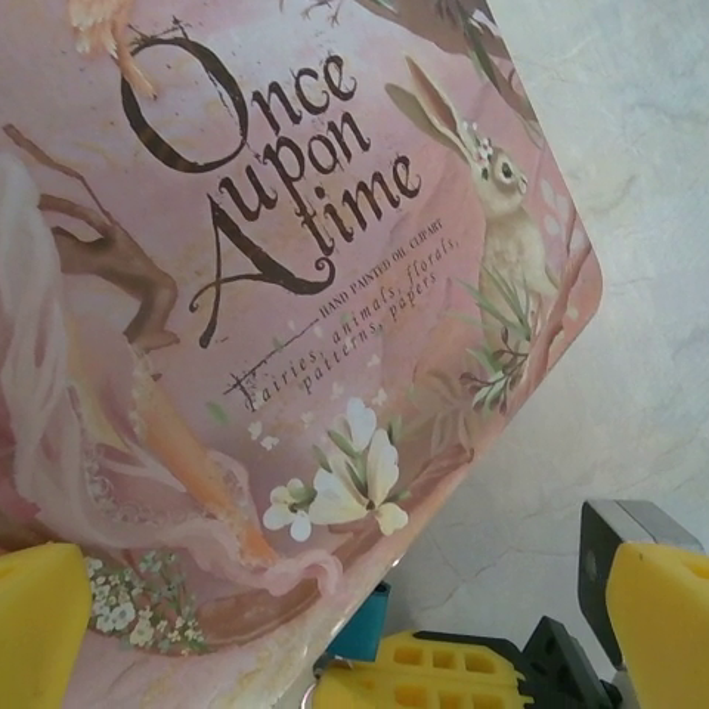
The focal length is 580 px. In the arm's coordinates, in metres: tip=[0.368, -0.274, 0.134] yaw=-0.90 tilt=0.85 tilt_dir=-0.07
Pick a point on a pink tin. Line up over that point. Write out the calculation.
Pink tin: at (248, 296)
Where the gripper would land: (260, 549)
Offset right in the image ≈ -0.005 m
Offset up in the image ≈ 0.050 m
Image right, in the arm's axes = (cos(yaw), sin(yaw)) = (cos(-0.90), sin(-0.90)) = (0.622, -0.783)
Image up, in the arm's axes = (-sin(yaw), cos(yaw)) = (0.783, 0.622)
Move = offset right × image right + offset up × image up = -0.005 × (0.622, -0.783) + 0.050 × (0.783, 0.622) = (0.036, 0.035) m
New position = tip + move = (0.368, -0.274) + (0.036, 0.035) = (0.404, -0.239) m
Length of the move = √(0.036² + 0.035²) = 0.050 m
Lined up already (within 0.02 m)? 0.050 ≥ 0.02, so no
